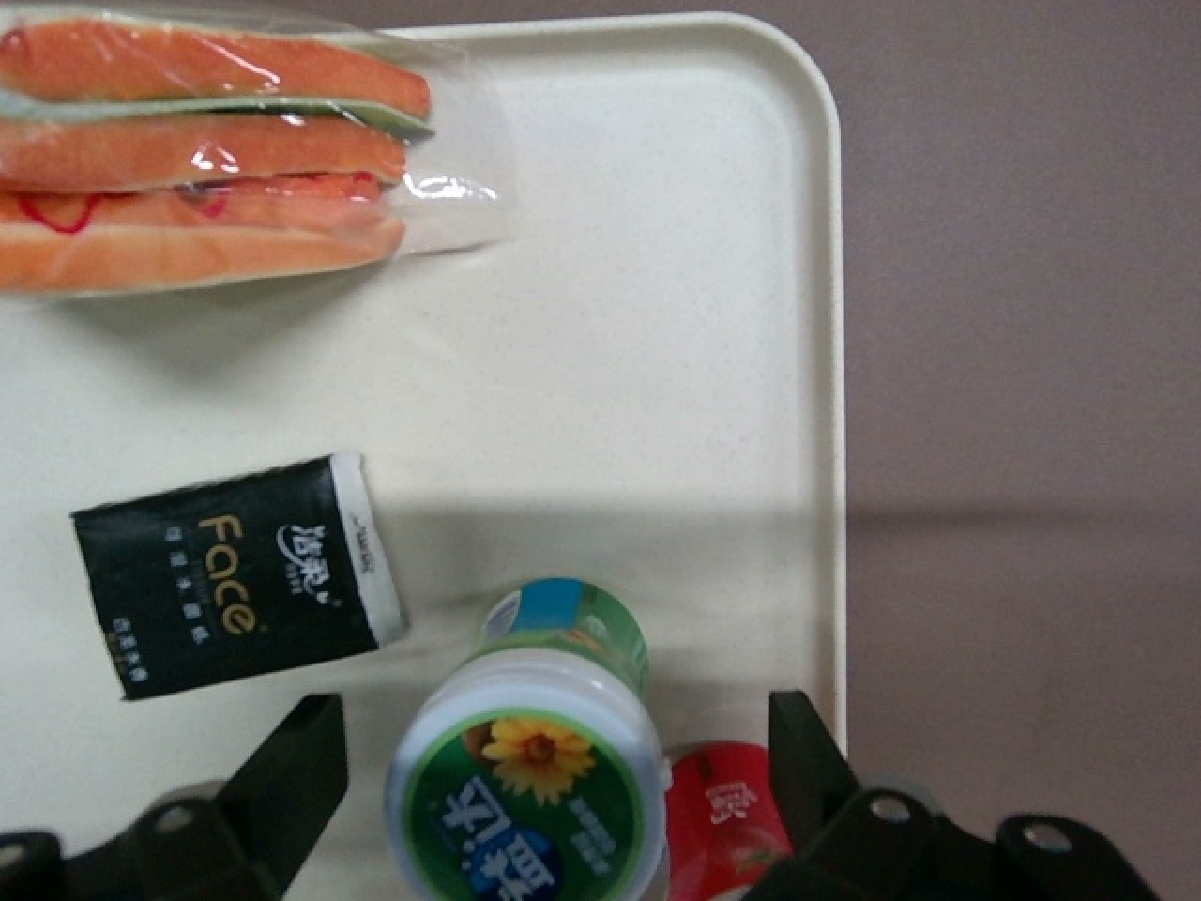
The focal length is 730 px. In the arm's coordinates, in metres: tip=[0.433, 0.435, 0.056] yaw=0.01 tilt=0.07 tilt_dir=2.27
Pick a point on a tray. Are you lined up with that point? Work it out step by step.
Tray: pixel (597, 395)
Where the gripper would land: (563, 700)
Offset right in the image ≈ 0.005 m
Offset up in the image ≈ 0.065 m
Image right, in the arm's axes = (cos(yaw), sin(yaw)) = (cos(0.01), sin(0.01)) = (1.000, 0.010)
Image up, in the arm's axes = (-sin(yaw), cos(yaw)) = (-0.010, 1.000)
Move = offset right · image right + offset up · image up = 0.005 · (1.000, 0.010) + 0.065 · (-0.010, 1.000) = (0.004, 0.065) m
Goal = tip + move = (0.433, 0.435) + (0.004, 0.065) = (0.437, 0.500) m
Length of the move = √(0.004² + 0.065²) = 0.065 m
Lined up (within 0.02 m)? 0.065 ≥ 0.02, so no
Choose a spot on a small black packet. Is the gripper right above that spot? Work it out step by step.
Small black packet: pixel (256, 573)
Where the gripper would land: (563, 700)
Offset right in the image ≈ -0.086 m
Offset up in the image ≈ 0.020 m
Image right, in the arm's axes = (cos(yaw), sin(yaw)) = (cos(0.01), sin(0.01)) = (1.000, 0.010)
Image up, in the arm's axes = (-sin(yaw), cos(yaw)) = (-0.010, 1.000)
Move = offset right · image right + offset up · image up = -0.086 · (1.000, 0.010) + 0.020 · (-0.010, 1.000) = (-0.086, 0.019) m
Goal = tip + move = (0.433, 0.435) + (-0.086, 0.019) = (0.347, 0.454) m
Length of the move = √((-0.086)² + 0.019²) = 0.088 m
Lined up (within 0.02 m)? 0.088 ≥ 0.02, so no
